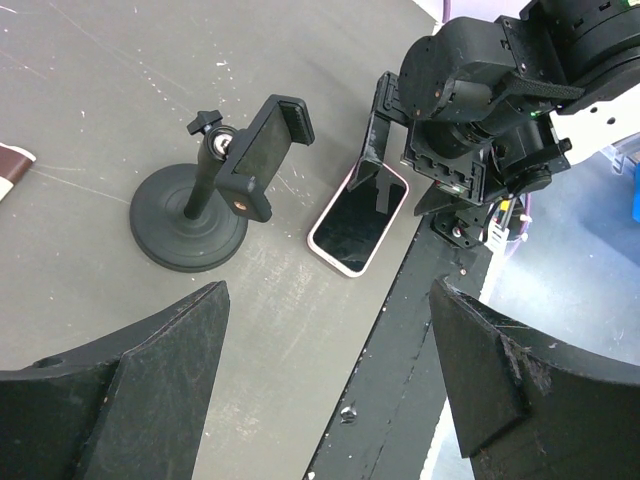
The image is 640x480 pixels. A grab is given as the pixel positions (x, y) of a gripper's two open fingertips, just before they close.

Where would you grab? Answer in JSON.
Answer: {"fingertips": [[214, 140], [289, 185]]}

